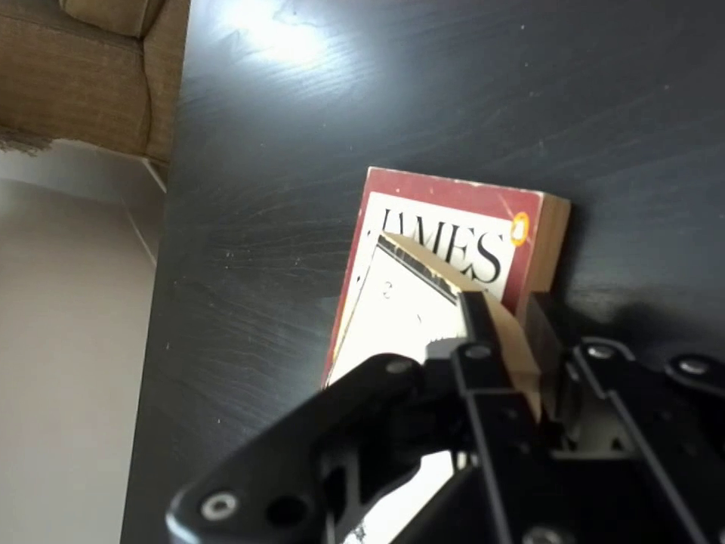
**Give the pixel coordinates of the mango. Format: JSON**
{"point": null}

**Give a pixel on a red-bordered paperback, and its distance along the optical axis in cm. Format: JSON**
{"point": [460, 227], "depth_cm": 21.3}

